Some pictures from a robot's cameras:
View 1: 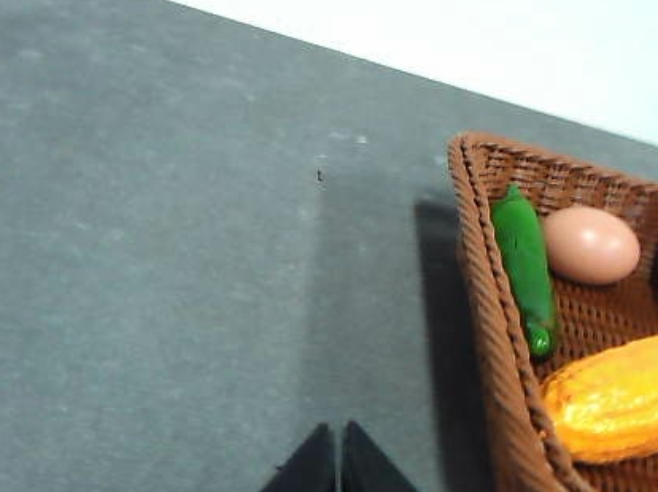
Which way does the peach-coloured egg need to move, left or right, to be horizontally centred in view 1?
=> Left.
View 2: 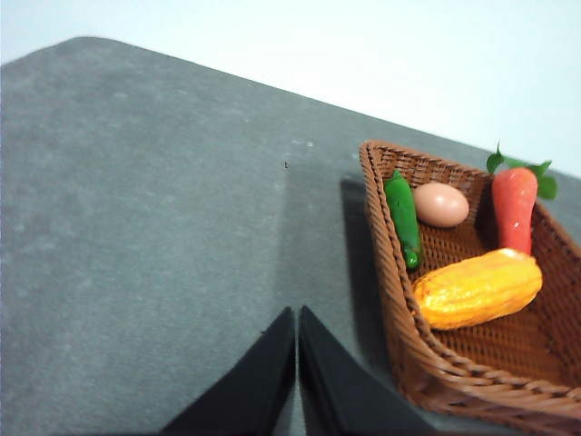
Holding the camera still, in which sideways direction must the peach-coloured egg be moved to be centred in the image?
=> Left.
